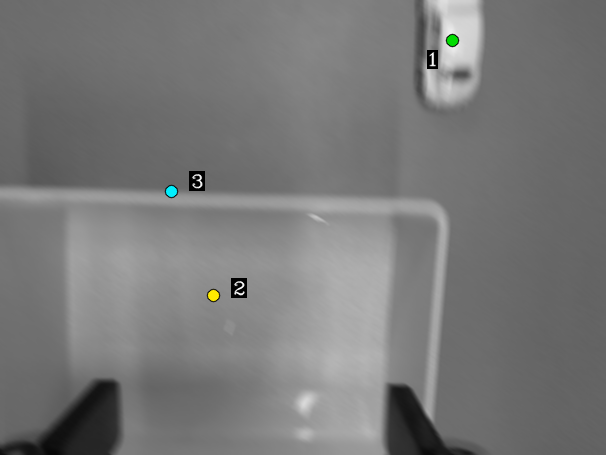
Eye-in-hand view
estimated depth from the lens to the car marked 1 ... 36.5 cm
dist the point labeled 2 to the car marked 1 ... 29.5 cm
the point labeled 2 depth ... 41.5 cm
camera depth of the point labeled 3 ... 40.1 cm
